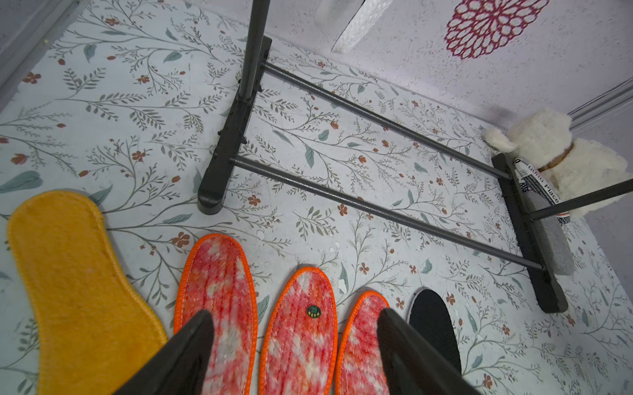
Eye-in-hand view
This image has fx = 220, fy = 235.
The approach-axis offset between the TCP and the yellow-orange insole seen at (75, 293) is 6.8 cm.
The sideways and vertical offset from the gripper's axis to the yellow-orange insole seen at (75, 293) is 19.0 cm left and 6.5 cm down.
